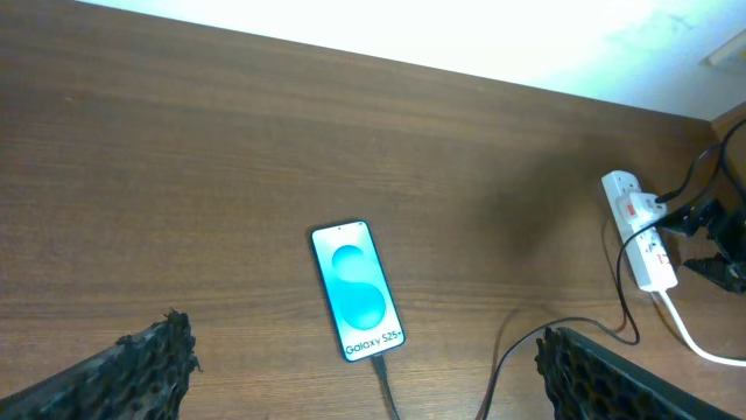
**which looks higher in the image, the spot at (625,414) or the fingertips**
the fingertips

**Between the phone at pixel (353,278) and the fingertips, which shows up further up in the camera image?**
the phone at pixel (353,278)

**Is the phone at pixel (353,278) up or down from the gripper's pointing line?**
down

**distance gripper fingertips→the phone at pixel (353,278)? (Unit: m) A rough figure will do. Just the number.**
0.36

